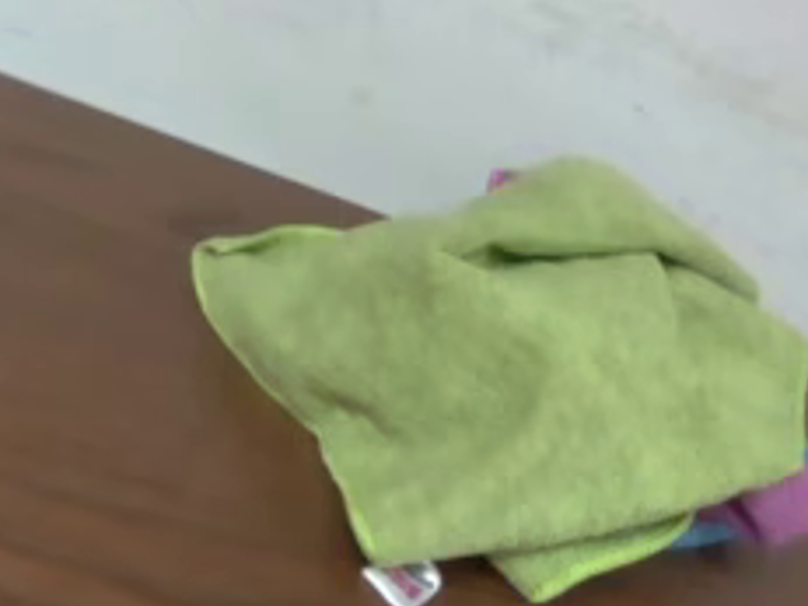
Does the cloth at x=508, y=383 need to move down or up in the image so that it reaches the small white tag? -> down
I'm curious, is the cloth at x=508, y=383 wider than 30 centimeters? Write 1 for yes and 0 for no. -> 0
